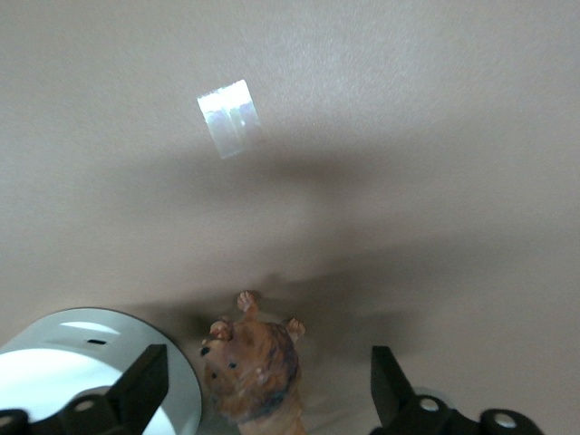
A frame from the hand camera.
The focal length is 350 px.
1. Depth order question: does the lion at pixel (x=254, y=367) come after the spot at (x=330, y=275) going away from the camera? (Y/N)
N
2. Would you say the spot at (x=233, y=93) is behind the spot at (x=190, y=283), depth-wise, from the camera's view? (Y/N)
N
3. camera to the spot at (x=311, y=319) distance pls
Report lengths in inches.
7.4 inches
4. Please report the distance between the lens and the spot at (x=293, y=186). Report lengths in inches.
6.7 inches
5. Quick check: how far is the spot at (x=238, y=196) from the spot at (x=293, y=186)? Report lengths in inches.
1.1 inches
